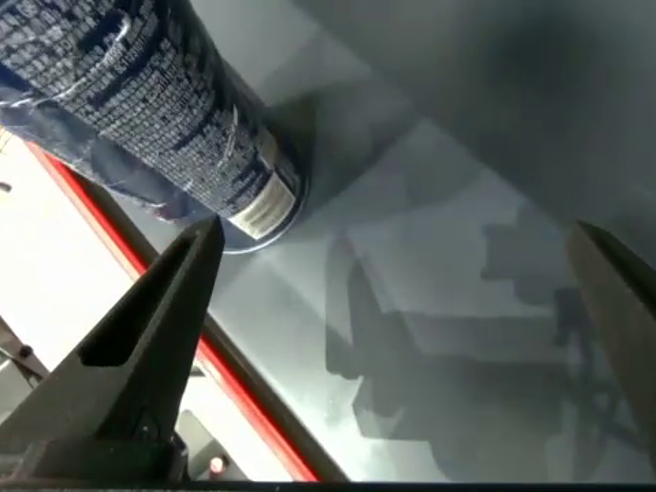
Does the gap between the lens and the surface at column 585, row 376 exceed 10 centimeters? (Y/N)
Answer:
Y
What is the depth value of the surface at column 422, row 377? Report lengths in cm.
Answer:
20.1
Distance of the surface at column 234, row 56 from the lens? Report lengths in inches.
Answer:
10.3
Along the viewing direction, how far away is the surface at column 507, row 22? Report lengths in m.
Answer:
0.243
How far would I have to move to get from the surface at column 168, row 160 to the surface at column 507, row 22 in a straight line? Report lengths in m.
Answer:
0.211
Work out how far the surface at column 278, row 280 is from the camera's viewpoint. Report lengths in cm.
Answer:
22.5
